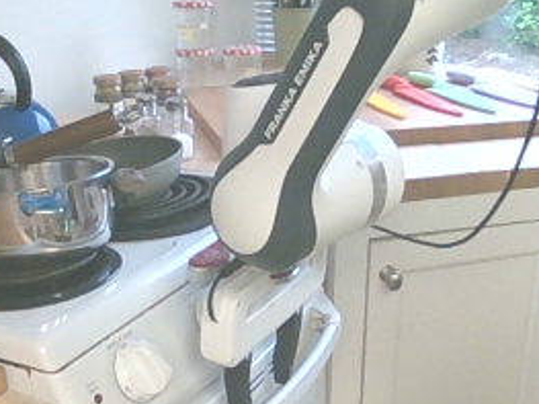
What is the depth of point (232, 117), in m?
0.725
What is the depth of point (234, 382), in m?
0.817
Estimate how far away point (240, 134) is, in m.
0.723
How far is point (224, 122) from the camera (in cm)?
73.7
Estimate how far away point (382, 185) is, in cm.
67.1
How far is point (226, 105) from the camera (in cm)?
73.2
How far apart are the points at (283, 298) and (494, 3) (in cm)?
36.9
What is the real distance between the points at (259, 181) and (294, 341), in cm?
31.5
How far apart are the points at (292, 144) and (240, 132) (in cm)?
13.4
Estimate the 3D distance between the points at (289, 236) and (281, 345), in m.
0.298
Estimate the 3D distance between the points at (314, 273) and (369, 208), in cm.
21.8
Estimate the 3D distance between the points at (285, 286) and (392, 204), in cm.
16.7
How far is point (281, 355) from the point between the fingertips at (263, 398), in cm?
5.2
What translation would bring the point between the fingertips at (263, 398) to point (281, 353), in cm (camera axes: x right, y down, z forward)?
2.1, -4.7, 1.5
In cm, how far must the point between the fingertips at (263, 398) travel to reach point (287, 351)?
5.8
